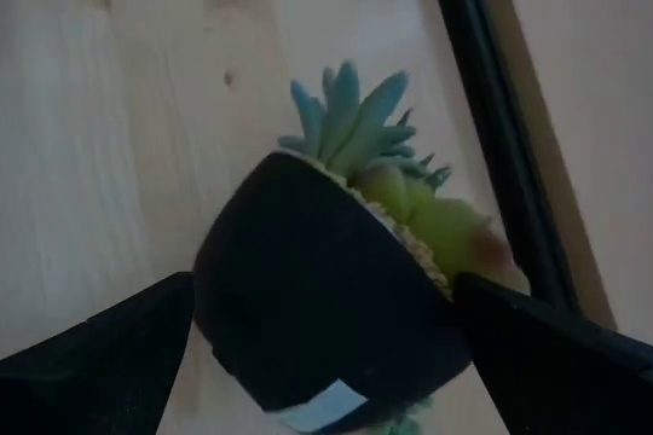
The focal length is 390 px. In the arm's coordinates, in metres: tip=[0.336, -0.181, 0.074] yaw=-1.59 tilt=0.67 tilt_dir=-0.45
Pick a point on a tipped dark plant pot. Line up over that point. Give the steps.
Tipped dark plant pot: pixel (316, 315)
Where the gripper would land: (320, 286)
Offset right in the picture: about -0.005 m
Offset up in the picture: about -0.008 m
Picture right, in the arm's axes = (cos(yaw), sin(yaw)) = (cos(-1.59), sin(-1.59)) = (-0.019, -1.000)
Picture up, in the arm's axes = (-sin(yaw), cos(yaw)) = (1.000, -0.019)
Move = offset right * picture right + offset up * picture up = -0.005 * (-0.019, -1.000) + (-0.008) * (1.000, -0.019) = (-0.008, 0.005) m
Goal = tip + move = (0.336, -0.181) + (-0.008, 0.005) = (0.328, -0.176) m
Length of the move = sqrt((-0.008)^2 + 0.005^2) = 0.009 m
Lined up before moving (within 0.02 m)? 0.009 < 0.02, so yes
